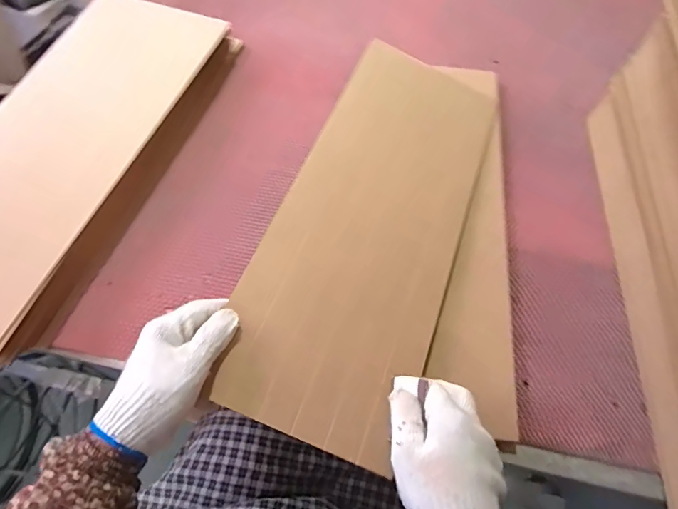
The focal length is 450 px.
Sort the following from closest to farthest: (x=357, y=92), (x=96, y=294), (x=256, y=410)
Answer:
1. (x=256, y=410)
2. (x=96, y=294)
3. (x=357, y=92)

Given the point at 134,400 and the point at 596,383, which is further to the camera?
the point at 596,383

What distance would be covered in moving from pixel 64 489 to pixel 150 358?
10.2cm

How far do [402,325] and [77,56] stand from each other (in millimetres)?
570

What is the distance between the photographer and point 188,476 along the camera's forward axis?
507 millimetres

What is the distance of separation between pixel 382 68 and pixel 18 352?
0.54 metres

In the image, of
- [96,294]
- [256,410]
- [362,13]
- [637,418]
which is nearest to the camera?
[256,410]

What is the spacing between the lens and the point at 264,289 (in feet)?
1.45

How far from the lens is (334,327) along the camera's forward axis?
1.444 ft

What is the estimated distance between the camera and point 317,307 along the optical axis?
1.455 ft

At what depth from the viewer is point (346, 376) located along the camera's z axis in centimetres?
42.9

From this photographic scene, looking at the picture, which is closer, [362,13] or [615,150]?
[615,150]

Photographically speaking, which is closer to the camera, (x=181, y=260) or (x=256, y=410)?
(x=256, y=410)

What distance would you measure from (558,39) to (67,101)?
0.77 meters

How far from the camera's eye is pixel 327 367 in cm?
42.7

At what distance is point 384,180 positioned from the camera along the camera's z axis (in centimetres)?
53.6

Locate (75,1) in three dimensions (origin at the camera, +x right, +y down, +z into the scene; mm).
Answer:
(-423, -406, 737)

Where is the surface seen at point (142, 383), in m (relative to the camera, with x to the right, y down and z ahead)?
(-0.154, 0.101, 0.358)

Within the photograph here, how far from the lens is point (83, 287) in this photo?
0.54 m

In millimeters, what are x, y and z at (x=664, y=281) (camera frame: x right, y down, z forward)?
(332, 27, 453)

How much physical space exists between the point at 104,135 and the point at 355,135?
0.35 meters

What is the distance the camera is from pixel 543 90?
2.229 feet

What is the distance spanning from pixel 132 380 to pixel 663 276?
510 millimetres
